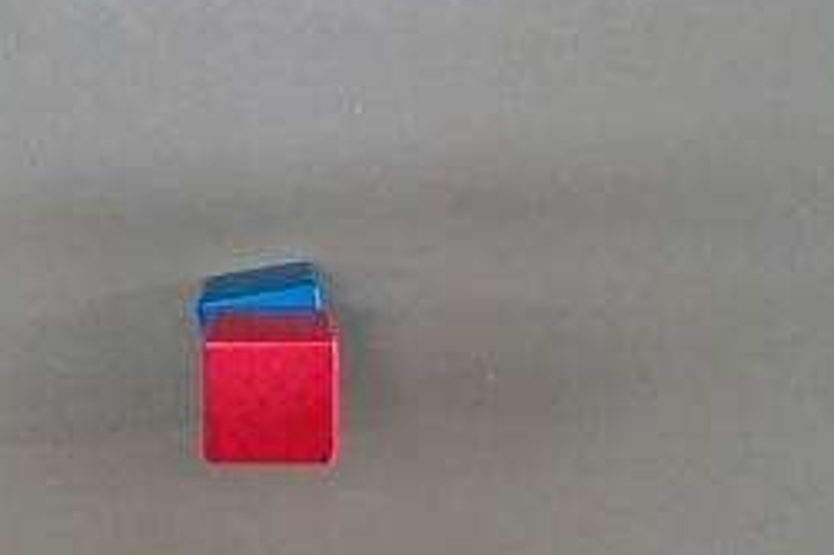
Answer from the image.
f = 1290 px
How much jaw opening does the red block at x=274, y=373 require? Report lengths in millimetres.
49 millimetres.
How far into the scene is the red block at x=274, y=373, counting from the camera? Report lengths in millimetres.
471 millimetres.
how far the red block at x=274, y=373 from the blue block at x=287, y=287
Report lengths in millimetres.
63 millimetres.
